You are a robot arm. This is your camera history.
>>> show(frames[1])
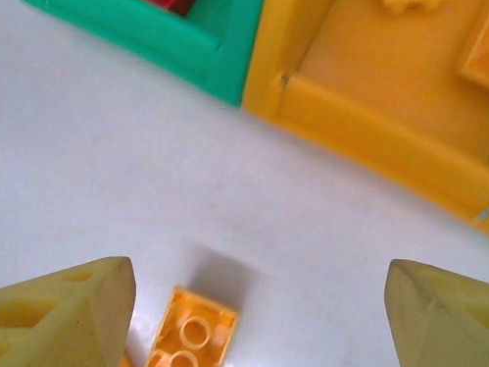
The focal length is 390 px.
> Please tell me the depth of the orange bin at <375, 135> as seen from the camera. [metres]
0.145 m
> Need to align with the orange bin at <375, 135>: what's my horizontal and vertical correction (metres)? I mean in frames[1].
Right by 0.043 m and up by 0.009 m
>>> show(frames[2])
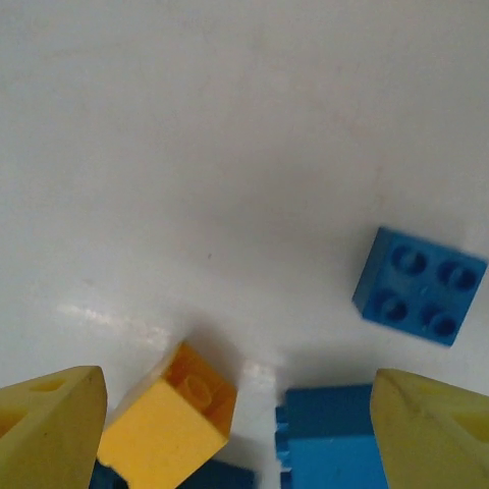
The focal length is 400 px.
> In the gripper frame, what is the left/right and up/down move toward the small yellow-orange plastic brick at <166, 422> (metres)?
Left by 0.024 m and down by 0.042 m
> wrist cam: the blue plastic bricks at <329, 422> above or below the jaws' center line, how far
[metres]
Down by 0.045 m
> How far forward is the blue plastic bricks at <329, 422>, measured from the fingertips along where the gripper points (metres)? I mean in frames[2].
0.027 m
